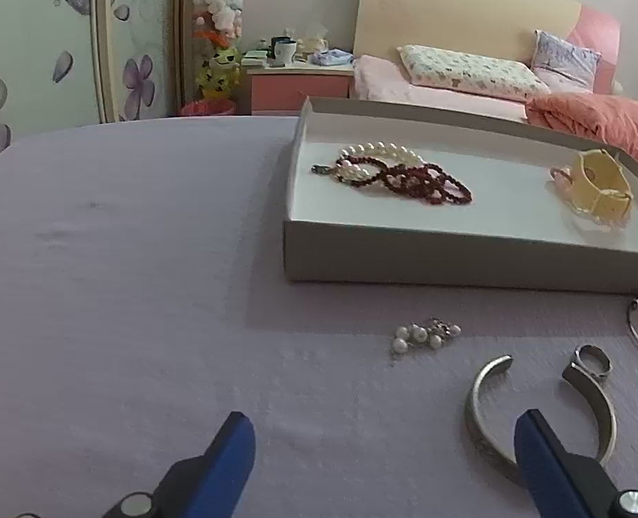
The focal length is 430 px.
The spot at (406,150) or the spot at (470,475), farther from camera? the spot at (406,150)
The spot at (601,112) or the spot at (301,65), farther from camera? the spot at (301,65)
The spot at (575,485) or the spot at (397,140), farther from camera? the spot at (397,140)
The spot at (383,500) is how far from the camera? 5.0 inches
